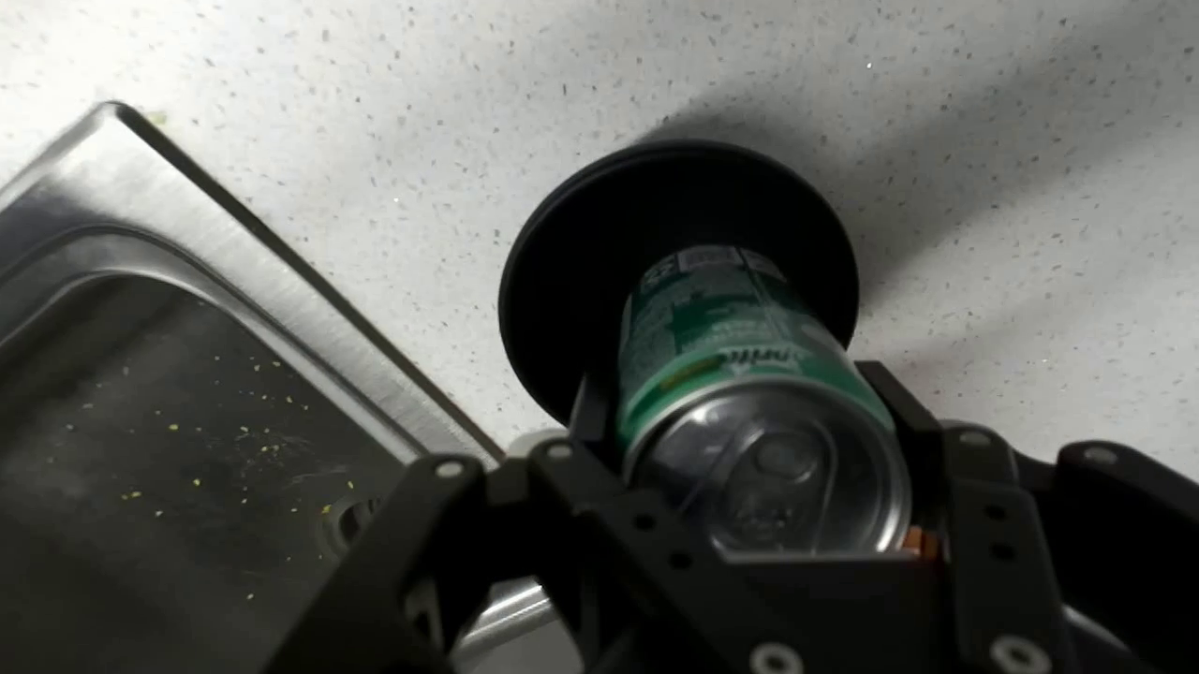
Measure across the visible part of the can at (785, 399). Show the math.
Actual size ≈ 5.0 cm
Edges: (618, 399), (879, 399)
Size in pixels = 879 - 618 = 261 px
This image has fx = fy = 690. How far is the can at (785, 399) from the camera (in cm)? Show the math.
Distance from the camera = focal length × actual size / size in pixels = 690 × 5.0 / 261 = 13.2 cm
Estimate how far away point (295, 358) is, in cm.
30.8
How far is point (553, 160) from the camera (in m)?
0.265
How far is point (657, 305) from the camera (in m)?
0.172
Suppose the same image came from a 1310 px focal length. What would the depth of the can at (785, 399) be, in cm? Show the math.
Distance from the camera = focal length × actual size / size in pixels = 1310 × 5.0 / 261 = 25.1 cm
